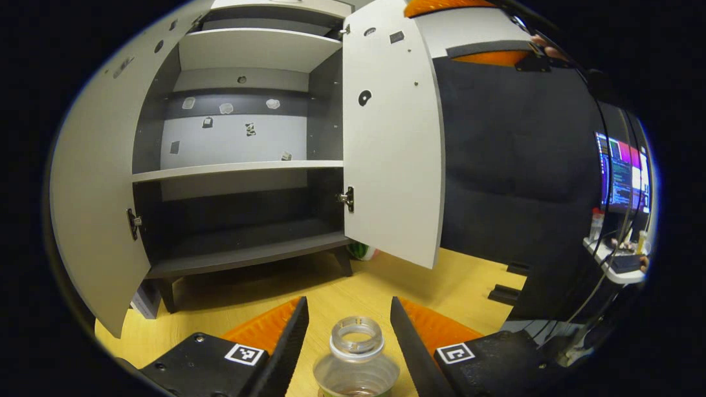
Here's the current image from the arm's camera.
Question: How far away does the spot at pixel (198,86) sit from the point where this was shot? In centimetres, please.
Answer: Approximately 42.0 cm.

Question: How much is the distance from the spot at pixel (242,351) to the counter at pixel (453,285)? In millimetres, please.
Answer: 512 mm

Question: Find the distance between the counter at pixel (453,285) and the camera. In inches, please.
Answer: Roughly 17.0 in from the viewpoint.

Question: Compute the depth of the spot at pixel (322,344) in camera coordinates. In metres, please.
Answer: Depth: 0.268 m.

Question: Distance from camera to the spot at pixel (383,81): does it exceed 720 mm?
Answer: Nope

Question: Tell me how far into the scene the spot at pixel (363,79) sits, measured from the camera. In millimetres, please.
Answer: Around 375 mm.

